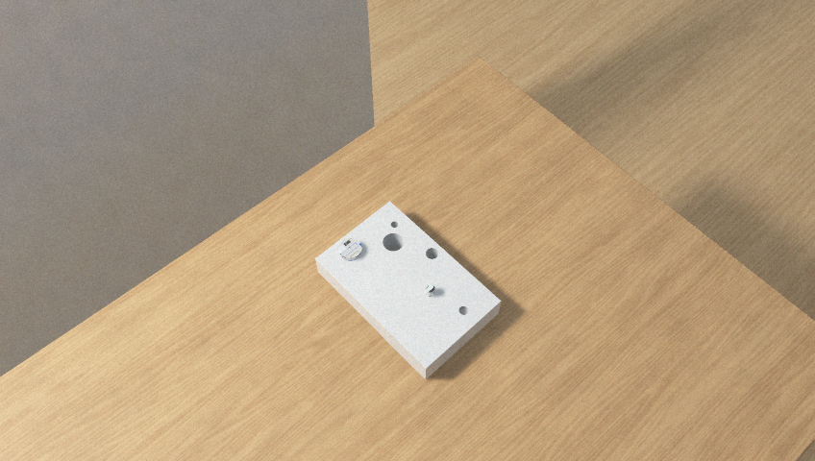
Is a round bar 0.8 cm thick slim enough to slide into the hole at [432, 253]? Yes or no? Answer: yes
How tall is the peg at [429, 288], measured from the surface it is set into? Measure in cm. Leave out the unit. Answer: 1.2
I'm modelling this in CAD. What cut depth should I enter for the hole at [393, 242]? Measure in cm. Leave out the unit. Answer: 3.3
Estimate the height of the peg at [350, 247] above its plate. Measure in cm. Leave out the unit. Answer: 0.8
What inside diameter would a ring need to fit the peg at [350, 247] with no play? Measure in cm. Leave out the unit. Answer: 2.8
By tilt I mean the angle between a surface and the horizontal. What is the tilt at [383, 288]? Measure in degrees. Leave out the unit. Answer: 0
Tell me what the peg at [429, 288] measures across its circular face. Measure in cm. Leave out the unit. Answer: 1.1
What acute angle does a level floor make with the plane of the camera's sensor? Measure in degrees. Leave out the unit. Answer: 32
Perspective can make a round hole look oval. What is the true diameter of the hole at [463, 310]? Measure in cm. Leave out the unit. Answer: 1.1
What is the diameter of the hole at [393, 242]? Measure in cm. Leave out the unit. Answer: 2.6
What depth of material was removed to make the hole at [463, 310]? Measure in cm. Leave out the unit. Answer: 0.9
